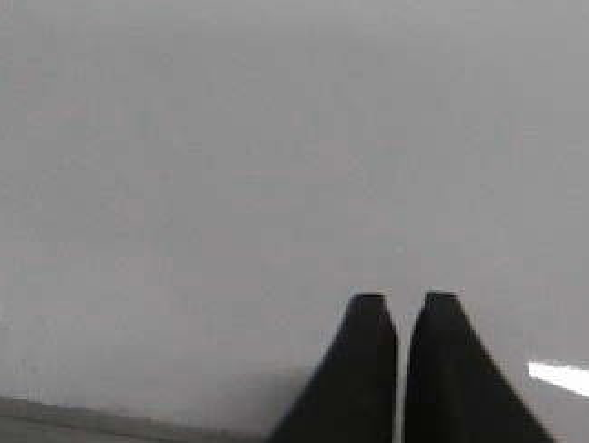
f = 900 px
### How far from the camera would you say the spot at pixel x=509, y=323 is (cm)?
The depth is 14.5 cm.

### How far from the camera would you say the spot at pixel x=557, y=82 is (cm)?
The depth is 14.3 cm.

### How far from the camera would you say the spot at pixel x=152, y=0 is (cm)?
The depth is 15.4 cm.

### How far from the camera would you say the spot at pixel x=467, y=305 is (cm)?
The depth is 14.6 cm.

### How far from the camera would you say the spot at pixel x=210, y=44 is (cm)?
The depth is 15.3 cm.

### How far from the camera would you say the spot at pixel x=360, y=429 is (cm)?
The depth is 8.4 cm.

